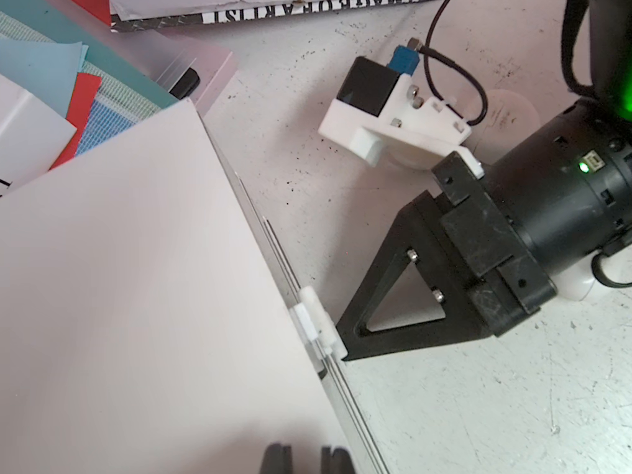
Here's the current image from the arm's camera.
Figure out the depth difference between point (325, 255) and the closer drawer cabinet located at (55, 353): 15.4 centimeters.
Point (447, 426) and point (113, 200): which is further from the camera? Point (447, 426).
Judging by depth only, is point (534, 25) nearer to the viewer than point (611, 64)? No.
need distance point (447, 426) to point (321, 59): 25.4 centimeters.
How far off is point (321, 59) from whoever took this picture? 32.2 centimeters.
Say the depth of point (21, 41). 30.5 centimeters.
